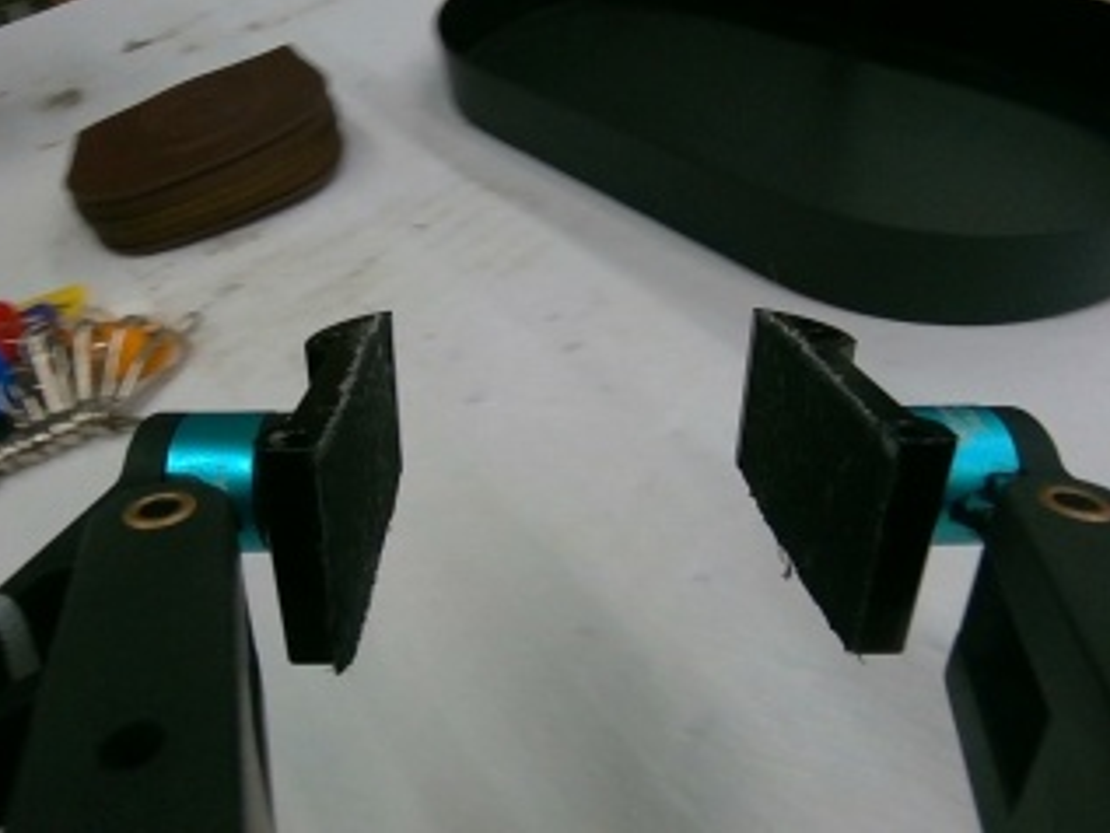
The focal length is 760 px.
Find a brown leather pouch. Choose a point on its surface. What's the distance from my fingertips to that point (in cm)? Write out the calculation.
Where the fingertips would meet: pixel (570, 456), depth ≈ 11.2 cm
Brown leather pouch: pixel (225, 148), depth ≈ 27.7 cm
Ahead = object depth - fingertip depth = 27.7 - 11.2 = 16.5 cm
Right of the fingertips ≈ -11.3 cm
Down from the fingertips ≈ -10.3 cm
Distance = sqrt(ahead^2 + right^2 + down^2) = sqrt(16.5^2 + (-11.3)^2 + (-10.3)^2) = 22.5 cm
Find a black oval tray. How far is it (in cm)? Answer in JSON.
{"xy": [940, 152], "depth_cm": 25.7}
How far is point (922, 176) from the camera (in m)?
0.248
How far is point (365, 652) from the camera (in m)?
0.167
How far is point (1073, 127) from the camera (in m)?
0.254
